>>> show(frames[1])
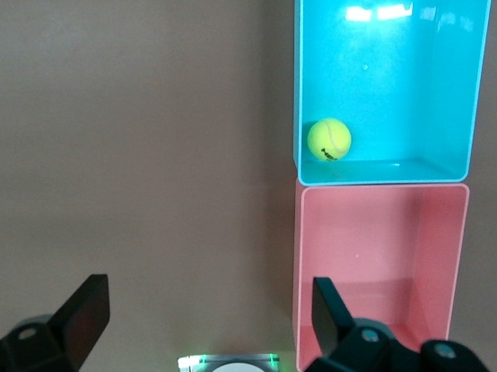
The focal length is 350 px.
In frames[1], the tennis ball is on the right.
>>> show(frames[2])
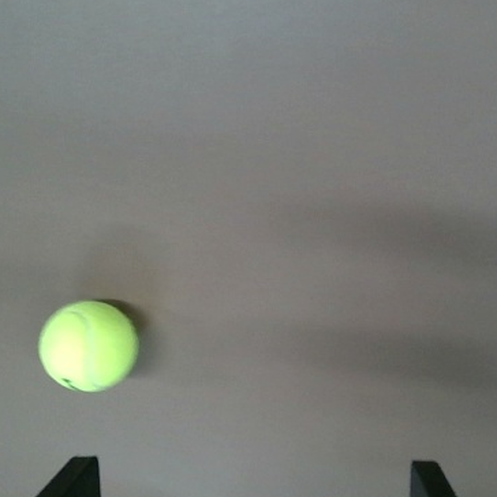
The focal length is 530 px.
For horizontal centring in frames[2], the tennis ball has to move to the right.
